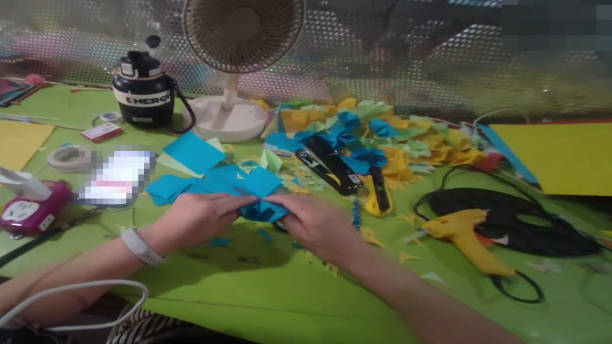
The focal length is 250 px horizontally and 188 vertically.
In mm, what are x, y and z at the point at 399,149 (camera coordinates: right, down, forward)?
(166, -54, 587)

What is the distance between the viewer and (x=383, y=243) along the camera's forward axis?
1.367ft

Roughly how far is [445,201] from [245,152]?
0.36 m

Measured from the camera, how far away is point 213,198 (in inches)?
10.06

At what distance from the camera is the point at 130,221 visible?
0.957 ft

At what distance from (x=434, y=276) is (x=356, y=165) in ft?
0.84

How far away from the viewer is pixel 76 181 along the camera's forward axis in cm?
30.4

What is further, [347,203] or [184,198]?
[347,203]

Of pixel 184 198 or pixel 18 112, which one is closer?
pixel 184 198

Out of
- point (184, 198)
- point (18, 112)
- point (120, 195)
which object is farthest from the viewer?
point (18, 112)

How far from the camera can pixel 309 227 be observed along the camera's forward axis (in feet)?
0.93

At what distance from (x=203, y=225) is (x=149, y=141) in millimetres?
315

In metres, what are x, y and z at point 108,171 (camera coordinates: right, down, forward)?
(-0.307, -0.003, 0.326)

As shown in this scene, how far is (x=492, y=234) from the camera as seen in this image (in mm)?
503

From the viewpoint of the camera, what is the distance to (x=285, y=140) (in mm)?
552

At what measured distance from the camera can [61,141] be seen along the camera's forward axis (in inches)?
14.33

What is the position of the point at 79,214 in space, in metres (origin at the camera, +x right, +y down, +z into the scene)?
(-0.308, 0.080, 0.267)

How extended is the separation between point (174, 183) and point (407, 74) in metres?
0.89

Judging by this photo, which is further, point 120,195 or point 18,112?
point 18,112

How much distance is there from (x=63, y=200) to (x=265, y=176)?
314 millimetres

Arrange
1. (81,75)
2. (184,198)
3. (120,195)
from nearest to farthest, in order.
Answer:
1. (184,198)
2. (120,195)
3. (81,75)

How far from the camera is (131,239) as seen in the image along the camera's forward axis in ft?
0.71

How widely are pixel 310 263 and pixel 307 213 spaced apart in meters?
0.12
